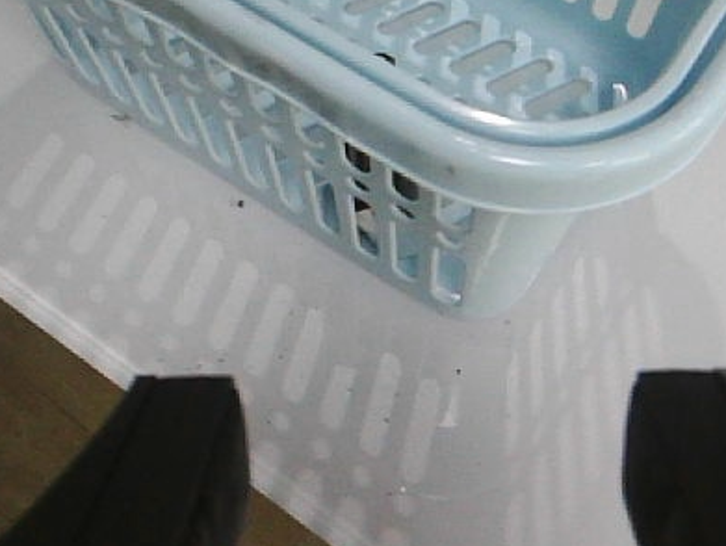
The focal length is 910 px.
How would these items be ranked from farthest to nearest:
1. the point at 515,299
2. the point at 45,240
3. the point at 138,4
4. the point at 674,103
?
the point at 45,240
the point at 515,299
the point at 138,4
the point at 674,103

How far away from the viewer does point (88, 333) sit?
0.400 metres

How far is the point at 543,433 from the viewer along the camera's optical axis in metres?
0.381

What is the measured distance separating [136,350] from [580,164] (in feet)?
0.786

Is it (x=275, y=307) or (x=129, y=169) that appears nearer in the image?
(x=275, y=307)

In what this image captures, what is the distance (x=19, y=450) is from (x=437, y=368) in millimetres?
975

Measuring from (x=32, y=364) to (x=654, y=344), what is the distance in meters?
1.047

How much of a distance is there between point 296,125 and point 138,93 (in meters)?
0.116

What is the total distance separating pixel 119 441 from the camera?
101 mm

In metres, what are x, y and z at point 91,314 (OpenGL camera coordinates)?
(-0.115, -0.017, -0.403)

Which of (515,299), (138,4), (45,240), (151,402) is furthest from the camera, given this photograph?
(45,240)

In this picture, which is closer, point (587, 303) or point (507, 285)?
point (507, 285)

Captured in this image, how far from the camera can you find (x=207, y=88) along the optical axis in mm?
332

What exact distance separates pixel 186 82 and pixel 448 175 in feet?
0.502

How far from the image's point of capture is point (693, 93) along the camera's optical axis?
226 mm

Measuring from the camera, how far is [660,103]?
0.224 meters

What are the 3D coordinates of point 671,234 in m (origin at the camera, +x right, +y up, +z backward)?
(0.143, 0.018, -0.419)

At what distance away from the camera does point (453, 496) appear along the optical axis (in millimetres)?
370

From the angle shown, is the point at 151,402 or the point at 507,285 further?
the point at 507,285

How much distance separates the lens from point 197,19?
0.242 m

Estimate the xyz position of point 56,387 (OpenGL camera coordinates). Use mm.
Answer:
(-403, -148, -1260)

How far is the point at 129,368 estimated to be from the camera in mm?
394

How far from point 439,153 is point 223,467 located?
0.132m
